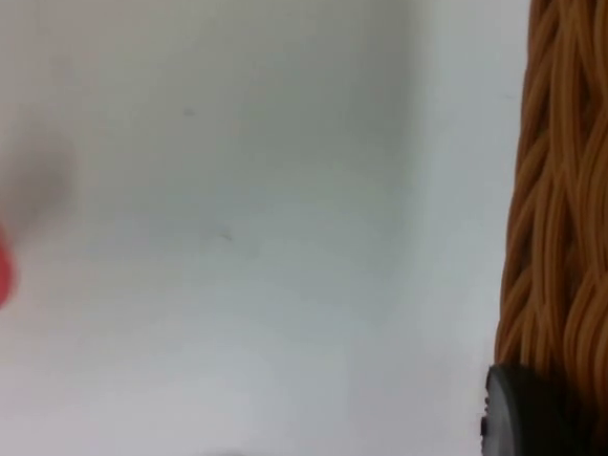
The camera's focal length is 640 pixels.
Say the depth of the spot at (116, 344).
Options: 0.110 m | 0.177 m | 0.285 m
0.285 m
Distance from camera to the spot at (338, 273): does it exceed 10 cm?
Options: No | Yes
Yes
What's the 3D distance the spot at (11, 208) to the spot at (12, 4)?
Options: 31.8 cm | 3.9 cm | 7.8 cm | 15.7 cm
7.8 cm
